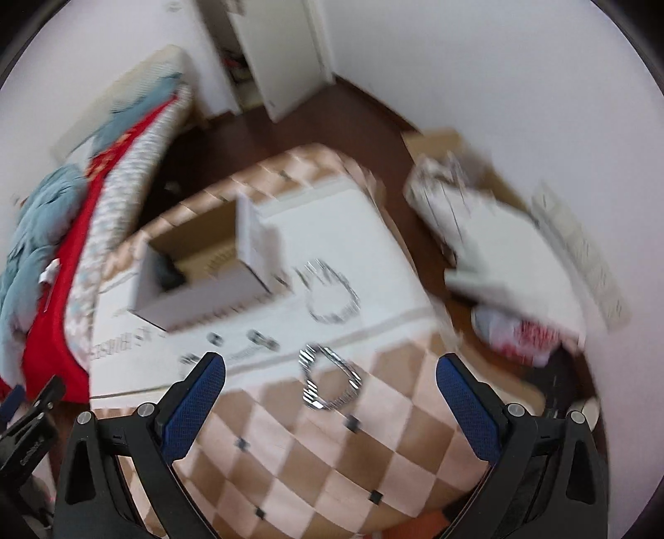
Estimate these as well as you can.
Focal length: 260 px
depth of the spot at pixel [219, 478]
(in centimetres) Return JSON. -> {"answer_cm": 20.3}
Is the spot at pixel [263, 423] less than 50 cm away from where the picture was taken? Return JSON. -> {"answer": true}
how far is it the spot at pixel [384, 396] to the spot at pixel [279, 452]
(in centimetres) Return JSON. -> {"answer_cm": 12.1}
please estimate depth for the spot at pixel [279, 452]
(in centimetres) Return JSON. -> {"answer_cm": 21.4}
Distance of the spot at pixel [148, 247] from camera < 50 cm? Return JSON. -> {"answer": true}
Compared to the spot at pixel [384, 396], how much farther from the lens is the spot at pixel [387, 70] in centimetres? Return JSON. -> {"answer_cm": 76.1}
